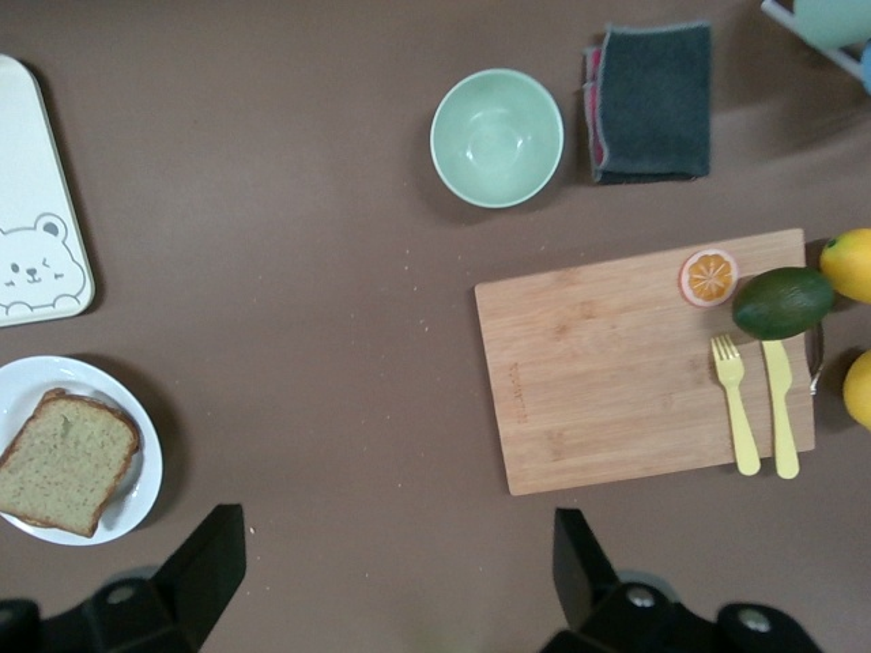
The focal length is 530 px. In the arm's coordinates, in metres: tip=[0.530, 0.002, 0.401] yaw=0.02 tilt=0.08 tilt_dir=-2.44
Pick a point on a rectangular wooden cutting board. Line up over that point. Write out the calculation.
Rectangular wooden cutting board: pixel (609, 393)
Where the gripper would land: (448, 321)
Offset right in the image ≈ 0.170 m
Offset up in the image ≈ -0.076 m
Image right, in the arm's axes = (cos(yaw), sin(yaw)) = (cos(0.02), sin(0.02)) = (1.000, 0.020)
Image up, in the arm's axes = (-sin(yaw), cos(yaw)) = (-0.020, 1.000)
Move = offset right × image right + offset up × image up = 0.170 × (1.000, 0.020) + (-0.076) × (-0.020, 1.000) = (0.172, -0.073) m
Goal = tip + move = (0.530, 0.002) + (0.172, -0.073) = (0.702, -0.071) m
Length of the move = √(0.172² + (-0.073)²) = 0.187 m
Already lined up (within 0.02 m)? 0.187 ≥ 0.02, so no
